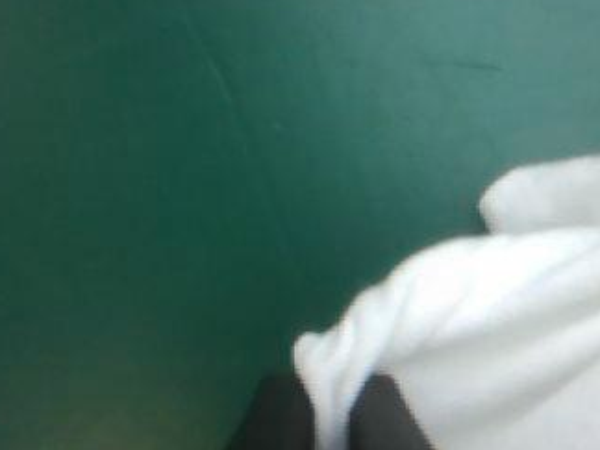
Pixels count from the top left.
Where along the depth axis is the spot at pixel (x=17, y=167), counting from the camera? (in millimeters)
176 millimeters
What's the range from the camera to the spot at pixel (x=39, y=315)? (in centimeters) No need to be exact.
17 centimeters
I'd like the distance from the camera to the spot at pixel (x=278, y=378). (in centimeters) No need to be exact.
12 centimeters
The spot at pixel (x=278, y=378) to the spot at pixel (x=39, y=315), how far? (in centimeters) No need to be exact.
7 centimeters
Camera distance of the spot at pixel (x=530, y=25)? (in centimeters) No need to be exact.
16 centimeters
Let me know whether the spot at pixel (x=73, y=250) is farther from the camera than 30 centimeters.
no
